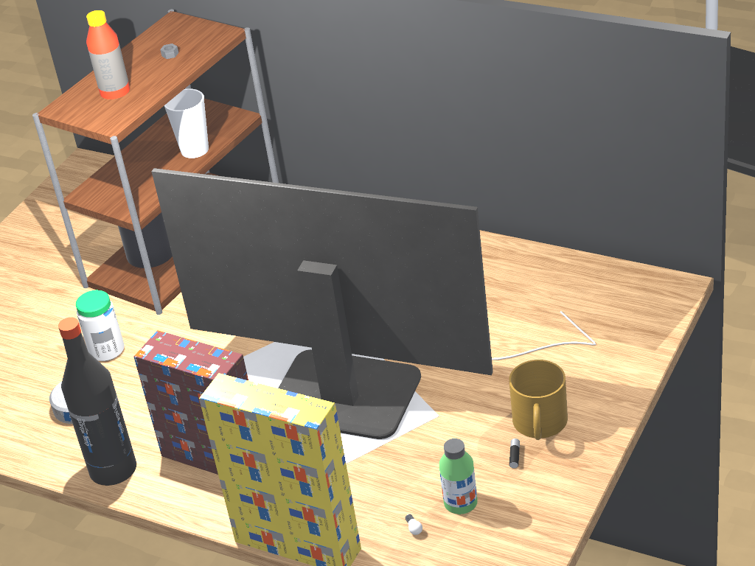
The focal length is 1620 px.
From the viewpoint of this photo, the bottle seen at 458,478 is 234 centimeters away.
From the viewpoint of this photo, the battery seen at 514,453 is 246 centimeters away.
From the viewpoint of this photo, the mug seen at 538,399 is 244 centimeters away.
